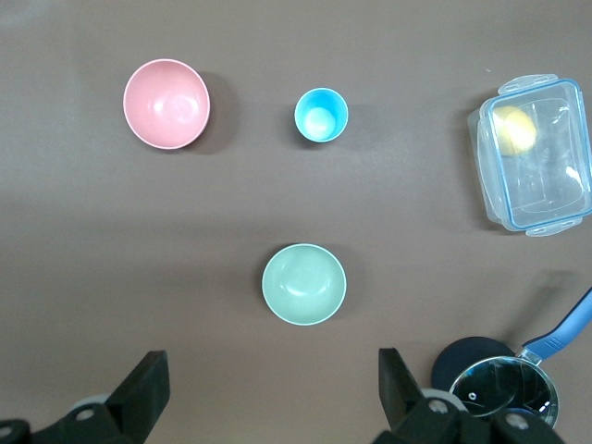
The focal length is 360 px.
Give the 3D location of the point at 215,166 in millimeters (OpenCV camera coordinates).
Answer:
(-139, -97, 606)

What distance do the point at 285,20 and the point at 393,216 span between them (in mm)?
365

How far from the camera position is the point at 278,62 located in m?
0.581

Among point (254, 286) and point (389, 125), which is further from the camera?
point (254, 286)

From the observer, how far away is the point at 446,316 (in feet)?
2.043

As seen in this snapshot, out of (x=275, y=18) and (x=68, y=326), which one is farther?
(x=68, y=326)

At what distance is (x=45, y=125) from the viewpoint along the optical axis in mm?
608

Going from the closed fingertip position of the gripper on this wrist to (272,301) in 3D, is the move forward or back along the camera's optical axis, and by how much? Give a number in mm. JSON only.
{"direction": "forward", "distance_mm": 424}

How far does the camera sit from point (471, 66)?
1.869 ft

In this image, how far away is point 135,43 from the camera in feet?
1.923

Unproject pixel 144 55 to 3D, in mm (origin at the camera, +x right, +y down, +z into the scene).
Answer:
(-254, -278, 588)

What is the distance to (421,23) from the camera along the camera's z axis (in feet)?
1.852

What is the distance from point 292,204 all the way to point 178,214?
0.649 feet

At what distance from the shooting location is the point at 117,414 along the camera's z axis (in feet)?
0.364

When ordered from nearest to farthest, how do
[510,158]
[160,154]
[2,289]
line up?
1. [510,158]
2. [160,154]
3. [2,289]

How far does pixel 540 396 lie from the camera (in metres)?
0.558

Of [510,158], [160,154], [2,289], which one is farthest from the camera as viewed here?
[2,289]

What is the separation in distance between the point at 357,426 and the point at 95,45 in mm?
807

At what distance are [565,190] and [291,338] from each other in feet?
1.667

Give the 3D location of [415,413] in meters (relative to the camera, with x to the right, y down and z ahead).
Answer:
(0.034, 0.055, 0.103)

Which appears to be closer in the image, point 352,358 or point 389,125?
point 389,125

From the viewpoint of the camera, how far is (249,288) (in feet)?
2.070

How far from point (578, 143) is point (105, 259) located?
31.39 inches

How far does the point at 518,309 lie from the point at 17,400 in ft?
3.054

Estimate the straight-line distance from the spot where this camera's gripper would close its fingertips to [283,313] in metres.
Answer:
0.436

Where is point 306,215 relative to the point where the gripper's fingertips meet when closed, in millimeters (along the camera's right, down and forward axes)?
(25, -72, 448)

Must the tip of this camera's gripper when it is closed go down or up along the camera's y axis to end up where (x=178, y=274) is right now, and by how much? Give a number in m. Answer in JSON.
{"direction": "down", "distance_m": 0.030}
